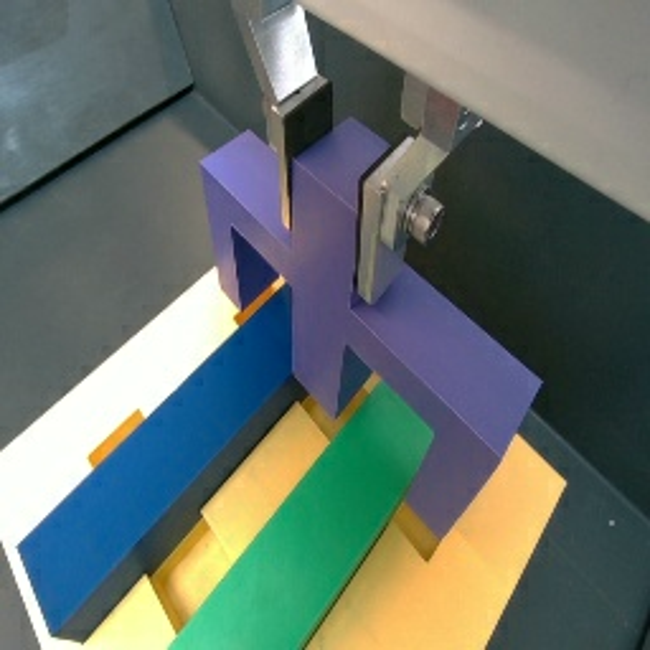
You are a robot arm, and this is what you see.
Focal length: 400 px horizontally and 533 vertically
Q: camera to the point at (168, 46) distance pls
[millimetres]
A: The camera is 441 millimetres from the point at (168, 46).
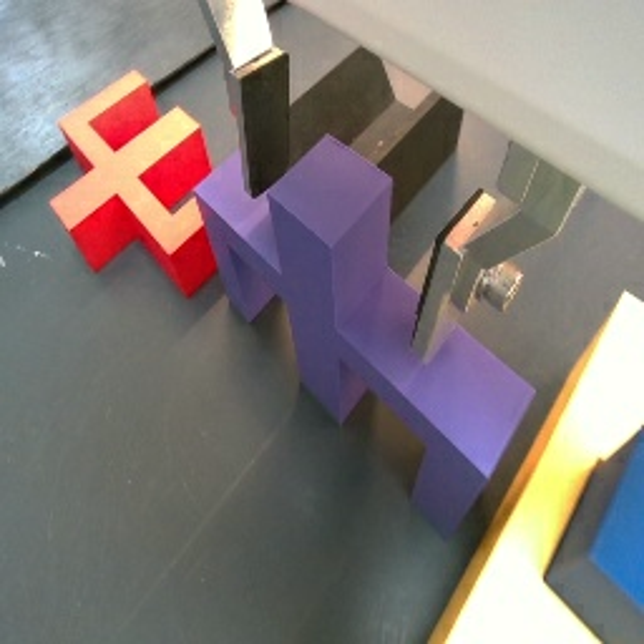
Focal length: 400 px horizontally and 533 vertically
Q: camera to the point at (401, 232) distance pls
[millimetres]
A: The camera is 256 millimetres from the point at (401, 232).
